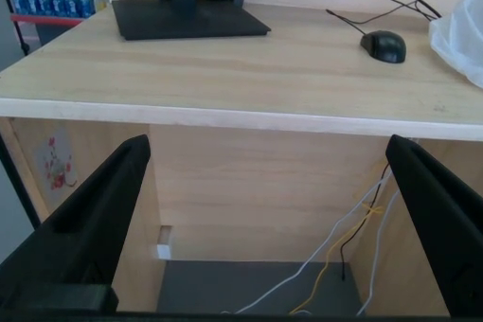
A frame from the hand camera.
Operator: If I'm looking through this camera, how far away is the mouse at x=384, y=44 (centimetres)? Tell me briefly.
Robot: Looks like 42.4 centimeters.
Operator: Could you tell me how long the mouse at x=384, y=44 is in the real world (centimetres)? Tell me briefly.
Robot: Best guess, 6.3 centimeters.
